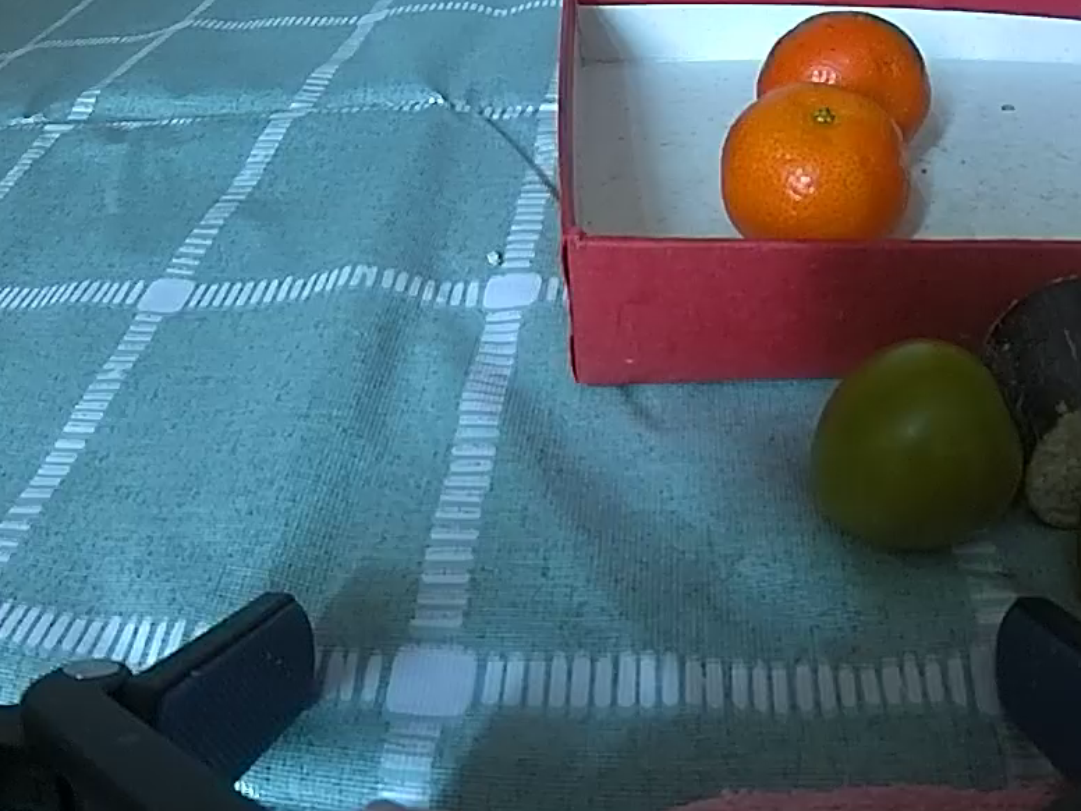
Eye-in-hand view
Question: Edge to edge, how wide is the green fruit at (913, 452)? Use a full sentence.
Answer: The estimated width of the green fruit at (913, 452) is 3.4 cm.

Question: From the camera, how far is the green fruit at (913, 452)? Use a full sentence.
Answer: The camera sees the green fruit at (913, 452) at a depth of 15.5 cm.

